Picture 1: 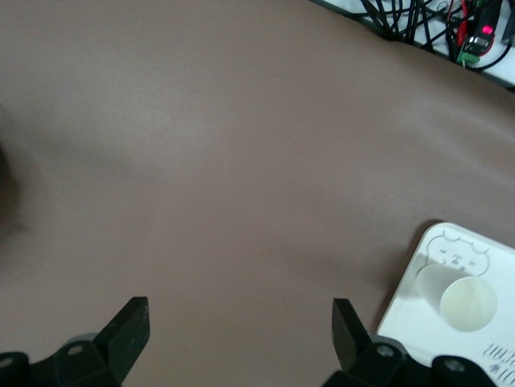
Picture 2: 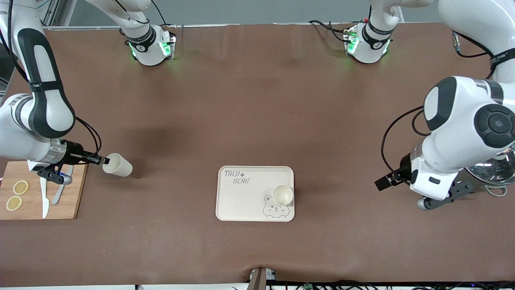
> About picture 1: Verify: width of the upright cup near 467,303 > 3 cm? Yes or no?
yes
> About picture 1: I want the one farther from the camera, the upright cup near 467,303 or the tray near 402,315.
tray
